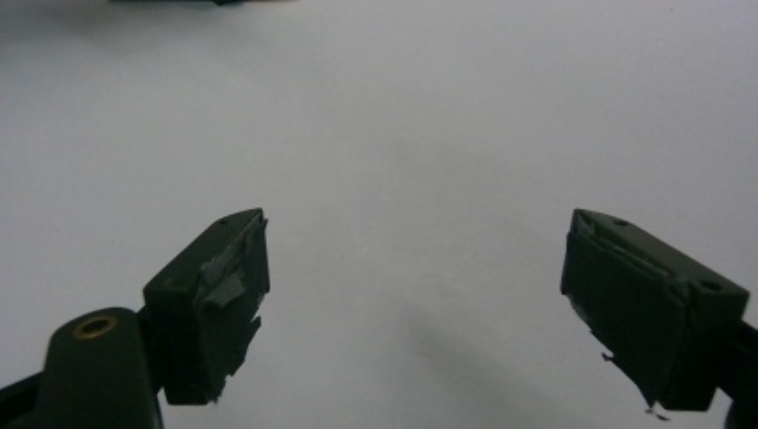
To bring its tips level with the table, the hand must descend 5.6 centimeters.
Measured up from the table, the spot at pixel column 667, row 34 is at 0.0 centimeters.
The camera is 15.5 centimeters above the table.
